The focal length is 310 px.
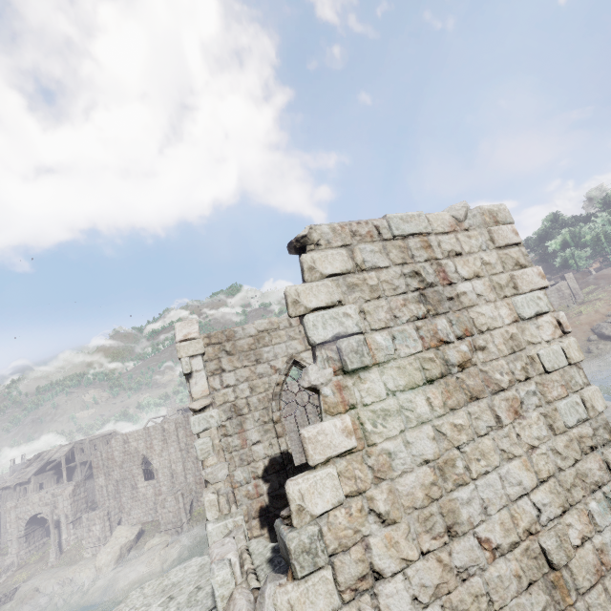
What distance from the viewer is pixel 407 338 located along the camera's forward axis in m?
4.10

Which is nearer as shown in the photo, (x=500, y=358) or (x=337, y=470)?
(x=337, y=470)

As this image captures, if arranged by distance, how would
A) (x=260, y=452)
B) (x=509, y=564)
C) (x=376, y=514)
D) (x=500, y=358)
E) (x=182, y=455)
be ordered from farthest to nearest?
1. (x=182, y=455)
2. (x=260, y=452)
3. (x=500, y=358)
4. (x=509, y=564)
5. (x=376, y=514)

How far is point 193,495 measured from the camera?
32.7 metres

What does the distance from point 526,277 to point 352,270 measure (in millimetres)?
3189

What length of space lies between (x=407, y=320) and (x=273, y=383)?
562 centimetres

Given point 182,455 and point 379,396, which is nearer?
point 379,396

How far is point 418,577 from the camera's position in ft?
10.6

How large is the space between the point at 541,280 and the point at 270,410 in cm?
695

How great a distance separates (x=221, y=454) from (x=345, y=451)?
3.59 meters

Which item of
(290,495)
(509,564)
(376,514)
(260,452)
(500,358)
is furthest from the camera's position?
(260,452)

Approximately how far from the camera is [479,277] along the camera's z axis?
4855 millimetres

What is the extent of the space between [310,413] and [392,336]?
30.2m

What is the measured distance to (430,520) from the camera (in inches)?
136

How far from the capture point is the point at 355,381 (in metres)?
3.69

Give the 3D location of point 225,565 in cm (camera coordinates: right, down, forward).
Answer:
(-88, 289, 339)

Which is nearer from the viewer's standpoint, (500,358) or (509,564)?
(509,564)

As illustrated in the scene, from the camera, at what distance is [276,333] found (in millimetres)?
9352

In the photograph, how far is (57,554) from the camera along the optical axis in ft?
104

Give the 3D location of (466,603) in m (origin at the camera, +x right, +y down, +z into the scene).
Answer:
(1.74, 3.23, 3.30)

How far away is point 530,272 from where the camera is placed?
517cm

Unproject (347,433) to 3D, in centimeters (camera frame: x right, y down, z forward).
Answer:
(48, 144, 343)

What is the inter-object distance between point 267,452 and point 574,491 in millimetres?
6401
